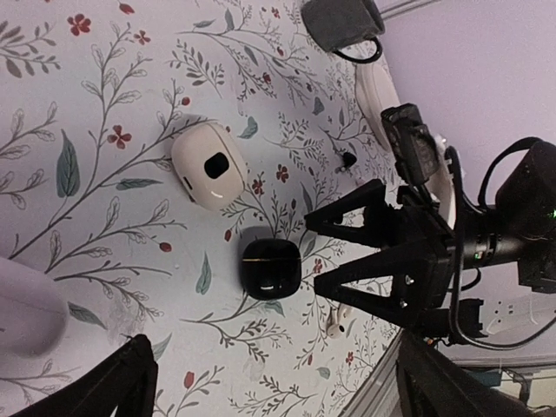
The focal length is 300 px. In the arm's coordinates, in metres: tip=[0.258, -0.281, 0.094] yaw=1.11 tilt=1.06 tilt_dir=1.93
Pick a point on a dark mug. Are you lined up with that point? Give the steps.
Dark mug: at (339, 23)
Going straight down, the gripper lands at: (154, 322)
Gap right in the picture ~ 0.170 m
Gap up in the picture ~ 0.329 m
Picture right, in the arm's axes = (cos(yaw), sin(yaw)) = (cos(1.11), sin(1.11)) = (0.445, 0.896)
Picture up, in the arm's axes = (-sin(yaw), cos(yaw)) = (-0.896, 0.445)
Move = gap right * picture right + gap up * picture up = 0.170 * (0.445, 0.896) + 0.329 * (-0.896, 0.445) = (-0.219, 0.299) m
New position = tip + move = (0.258, -0.281) + (-0.219, 0.299) = (0.039, 0.018) m
Distance to move = sqrt((-0.219)**2 + 0.299**2) = 0.371 m
Lined up (within 0.02 m)? 0.371 >= 0.02, so no
